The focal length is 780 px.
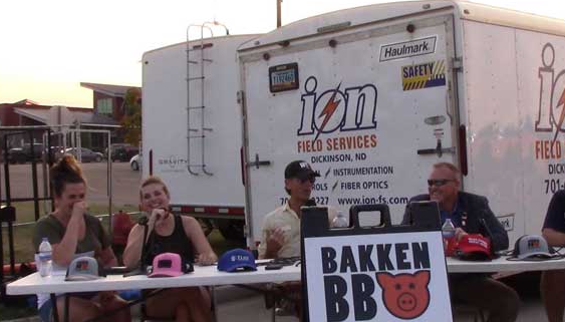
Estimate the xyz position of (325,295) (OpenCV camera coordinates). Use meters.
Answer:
(0.20, 0.61, 3.53)

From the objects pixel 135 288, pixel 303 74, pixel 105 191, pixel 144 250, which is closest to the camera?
pixel 135 288

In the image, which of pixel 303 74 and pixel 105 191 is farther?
pixel 105 191

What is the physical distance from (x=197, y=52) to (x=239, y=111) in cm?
262

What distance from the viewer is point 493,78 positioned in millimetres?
6462

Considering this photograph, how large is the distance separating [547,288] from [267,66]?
12.0 ft

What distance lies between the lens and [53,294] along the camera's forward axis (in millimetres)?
4312

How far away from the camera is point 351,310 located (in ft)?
11.5

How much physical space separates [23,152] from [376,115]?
5033 millimetres

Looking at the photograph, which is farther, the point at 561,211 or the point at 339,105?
the point at 339,105

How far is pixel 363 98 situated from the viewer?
22.6 feet

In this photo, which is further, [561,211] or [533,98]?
[533,98]

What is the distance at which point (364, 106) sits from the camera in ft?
22.5

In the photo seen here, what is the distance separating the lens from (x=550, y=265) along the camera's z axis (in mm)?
4215

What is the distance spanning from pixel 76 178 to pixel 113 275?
903 mm

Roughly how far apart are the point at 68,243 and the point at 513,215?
3.81 m

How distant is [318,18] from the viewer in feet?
23.6

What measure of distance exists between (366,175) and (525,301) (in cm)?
226

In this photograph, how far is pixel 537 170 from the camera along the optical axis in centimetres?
692

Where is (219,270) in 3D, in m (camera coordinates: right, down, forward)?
(-0.34, 0.59, 4.24)

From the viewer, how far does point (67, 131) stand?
35.1ft

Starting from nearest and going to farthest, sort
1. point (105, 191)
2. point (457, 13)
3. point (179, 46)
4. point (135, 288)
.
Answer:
point (135, 288), point (457, 13), point (179, 46), point (105, 191)

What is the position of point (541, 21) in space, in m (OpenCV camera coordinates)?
(2.33, -1.26, 7.01)
